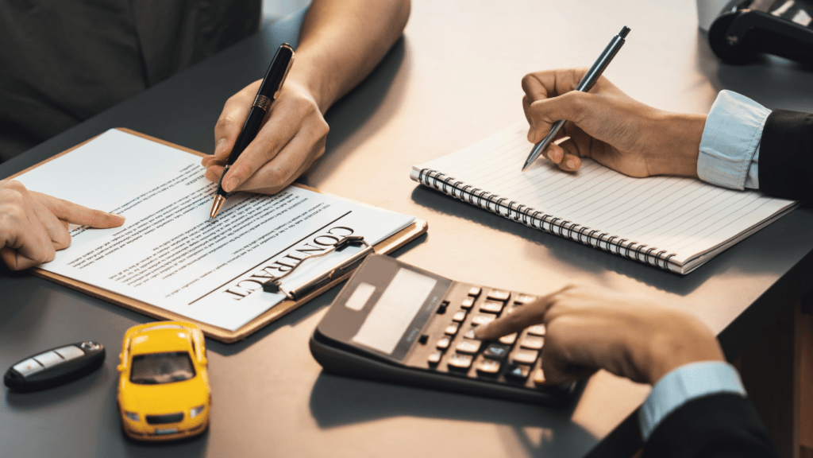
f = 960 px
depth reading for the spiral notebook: 747 millimetres
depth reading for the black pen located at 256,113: 784 millimetres
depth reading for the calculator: 608 millimetres
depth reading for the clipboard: 637 millimetres
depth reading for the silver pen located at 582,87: 802 millimetres
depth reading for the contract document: 729 millimetres
